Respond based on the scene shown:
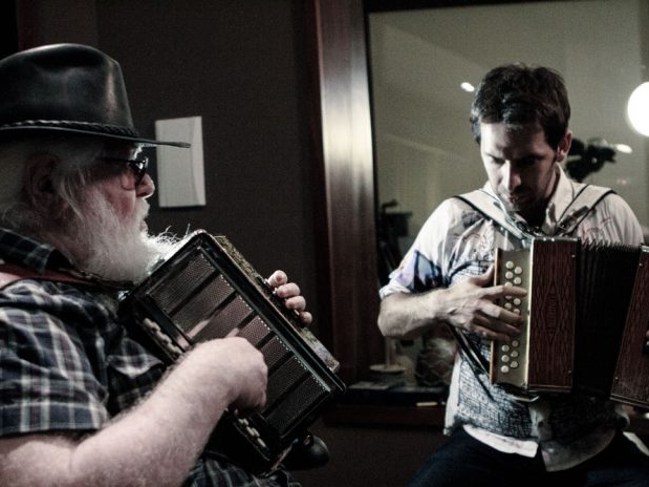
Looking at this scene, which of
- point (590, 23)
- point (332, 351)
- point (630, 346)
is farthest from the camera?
point (590, 23)

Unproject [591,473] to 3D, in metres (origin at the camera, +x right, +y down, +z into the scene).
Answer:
(0.75, 0.64, 1.95)

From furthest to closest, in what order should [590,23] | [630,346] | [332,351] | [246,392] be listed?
[590,23], [332,351], [630,346], [246,392]

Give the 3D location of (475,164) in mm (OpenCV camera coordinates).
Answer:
(873, -458, 4045)

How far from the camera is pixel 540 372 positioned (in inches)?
73.2

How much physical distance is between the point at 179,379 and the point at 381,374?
1.94m

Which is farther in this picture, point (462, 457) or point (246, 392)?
point (462, 457)

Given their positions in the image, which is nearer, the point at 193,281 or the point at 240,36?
the point at 193,281

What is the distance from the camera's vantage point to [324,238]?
9.56ft

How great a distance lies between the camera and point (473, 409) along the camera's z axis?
2.13 meters

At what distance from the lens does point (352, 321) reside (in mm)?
2979

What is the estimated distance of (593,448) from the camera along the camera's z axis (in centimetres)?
198

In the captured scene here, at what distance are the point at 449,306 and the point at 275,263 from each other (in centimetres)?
113

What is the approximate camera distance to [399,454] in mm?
2872

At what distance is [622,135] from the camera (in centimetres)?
365

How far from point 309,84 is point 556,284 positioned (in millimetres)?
1485

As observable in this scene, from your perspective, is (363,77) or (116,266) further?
(363,77)

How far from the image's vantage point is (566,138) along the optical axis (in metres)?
2.18

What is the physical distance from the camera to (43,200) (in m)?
1.37

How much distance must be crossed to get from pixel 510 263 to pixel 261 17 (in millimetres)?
1686

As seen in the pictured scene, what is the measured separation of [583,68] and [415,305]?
231 centimetres

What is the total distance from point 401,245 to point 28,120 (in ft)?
7.40

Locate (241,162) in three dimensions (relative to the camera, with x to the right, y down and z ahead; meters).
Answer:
(-0.36, -0.35, 3.04)
